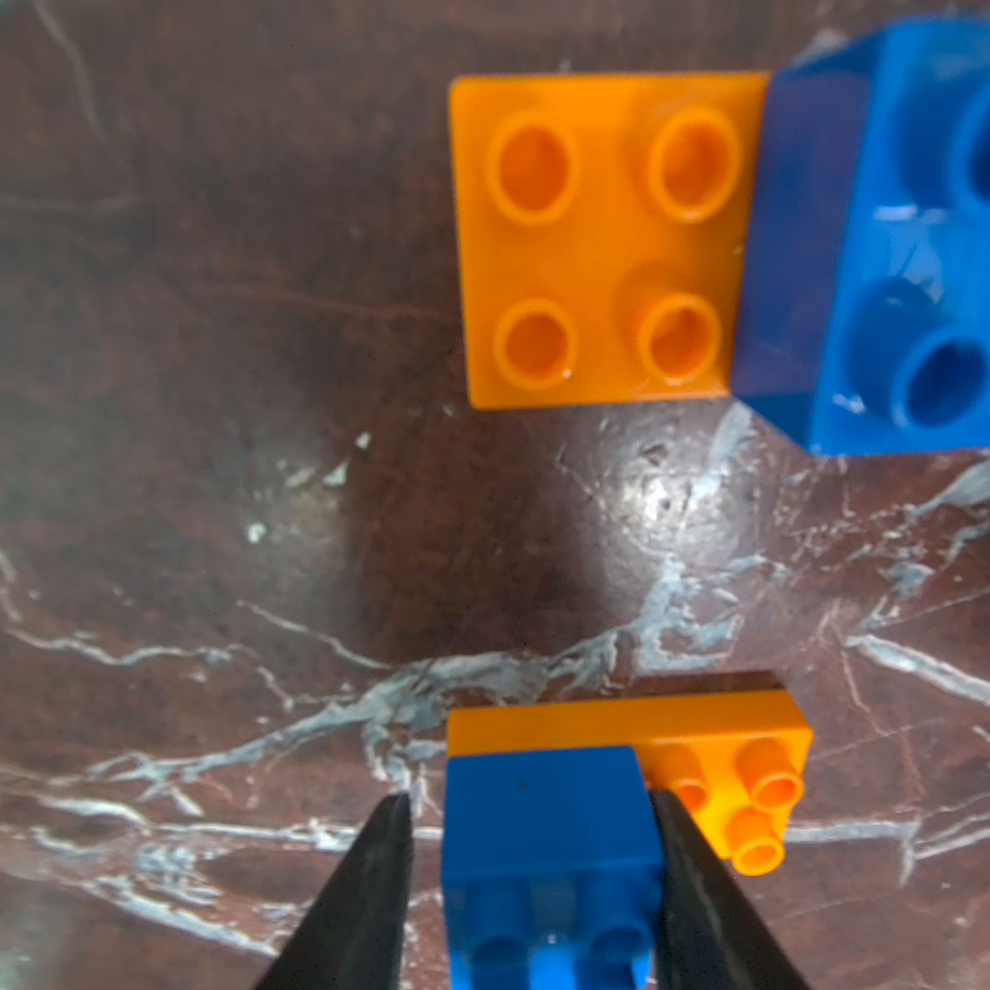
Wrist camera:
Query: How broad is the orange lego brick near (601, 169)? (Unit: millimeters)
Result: 31
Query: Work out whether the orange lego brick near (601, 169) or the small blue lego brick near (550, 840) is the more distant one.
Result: small blue lego brick
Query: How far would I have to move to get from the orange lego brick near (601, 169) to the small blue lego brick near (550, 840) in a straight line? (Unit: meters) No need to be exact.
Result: 0.08
